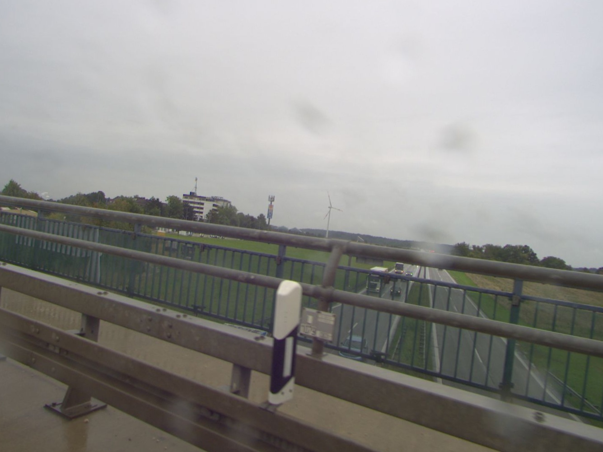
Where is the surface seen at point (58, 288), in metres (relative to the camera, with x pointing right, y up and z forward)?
(-3.90, -0.96, 6.86)

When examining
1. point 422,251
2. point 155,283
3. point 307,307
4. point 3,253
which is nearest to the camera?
point 422,251

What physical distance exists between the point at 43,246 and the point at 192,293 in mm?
3426

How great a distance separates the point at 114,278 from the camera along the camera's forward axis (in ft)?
21.3

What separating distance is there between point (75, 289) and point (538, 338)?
6.32 metres

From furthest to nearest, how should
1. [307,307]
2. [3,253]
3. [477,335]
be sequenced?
[3,253]
[307,307]
[477,335]

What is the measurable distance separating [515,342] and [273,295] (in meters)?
2.53

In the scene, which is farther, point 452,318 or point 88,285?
point 88,285

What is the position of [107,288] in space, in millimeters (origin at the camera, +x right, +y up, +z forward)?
(-2977, -928, 6592)

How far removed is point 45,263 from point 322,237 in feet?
21.8

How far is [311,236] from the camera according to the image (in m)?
2.47

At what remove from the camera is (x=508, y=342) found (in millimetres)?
4155

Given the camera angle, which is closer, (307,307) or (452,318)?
(452,318)

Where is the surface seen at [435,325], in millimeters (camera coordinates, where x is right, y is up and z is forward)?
(1282, -933, 4411)

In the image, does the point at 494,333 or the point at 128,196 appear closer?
the point at 494,333

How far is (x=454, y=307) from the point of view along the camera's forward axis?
4.38 meters

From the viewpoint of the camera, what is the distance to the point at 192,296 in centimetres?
584

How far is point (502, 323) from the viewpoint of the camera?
4156 millimetres

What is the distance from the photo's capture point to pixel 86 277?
685cm

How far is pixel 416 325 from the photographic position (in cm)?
453

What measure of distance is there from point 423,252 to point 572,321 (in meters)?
94.9

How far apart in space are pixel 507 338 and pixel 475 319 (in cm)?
31

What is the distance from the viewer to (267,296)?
5249 mm
